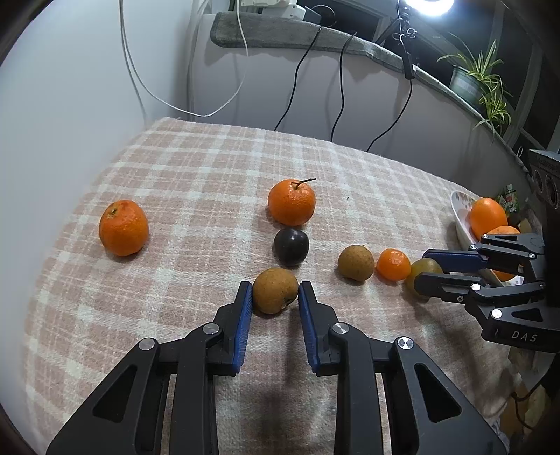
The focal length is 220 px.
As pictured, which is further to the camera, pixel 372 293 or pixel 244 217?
pixel 244 217

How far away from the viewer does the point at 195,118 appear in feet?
1.39

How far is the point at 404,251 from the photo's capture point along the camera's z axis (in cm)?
17.8

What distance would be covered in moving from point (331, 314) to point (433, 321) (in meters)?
0.12

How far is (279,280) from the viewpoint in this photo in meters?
0.12

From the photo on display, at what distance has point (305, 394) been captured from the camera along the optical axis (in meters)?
0.09

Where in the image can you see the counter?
[182,168]

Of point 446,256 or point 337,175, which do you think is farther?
point 337,175

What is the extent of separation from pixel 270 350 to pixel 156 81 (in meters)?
0.38

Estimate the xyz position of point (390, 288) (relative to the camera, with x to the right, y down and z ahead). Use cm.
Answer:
(9.0, 4.3, 14.8)

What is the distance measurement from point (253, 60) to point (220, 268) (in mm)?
417

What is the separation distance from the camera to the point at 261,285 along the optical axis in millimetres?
114

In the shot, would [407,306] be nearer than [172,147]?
Yes

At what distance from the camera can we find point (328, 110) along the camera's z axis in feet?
1.38

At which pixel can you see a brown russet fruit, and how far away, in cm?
(275,291), 11.2 cm

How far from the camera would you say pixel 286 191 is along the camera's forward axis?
0.16 metres

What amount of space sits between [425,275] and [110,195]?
268mm

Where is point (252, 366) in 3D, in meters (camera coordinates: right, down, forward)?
(-0.012, 0.071, 0.098)

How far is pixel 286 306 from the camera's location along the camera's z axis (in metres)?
0.12
